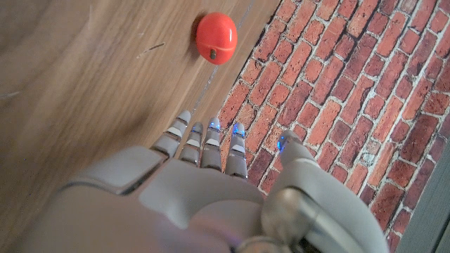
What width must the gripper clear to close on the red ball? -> 0.053 m
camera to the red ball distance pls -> 0.198 m
